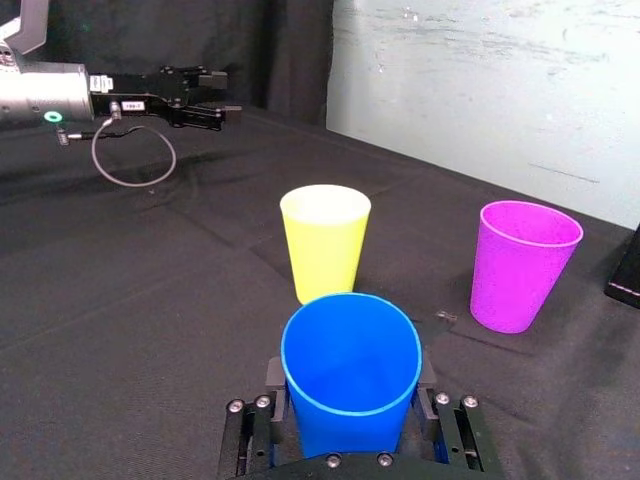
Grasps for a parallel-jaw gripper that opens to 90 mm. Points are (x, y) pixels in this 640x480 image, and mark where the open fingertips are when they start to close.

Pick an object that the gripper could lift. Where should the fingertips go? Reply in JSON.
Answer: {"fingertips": [[457, 242], [585, 278]]}

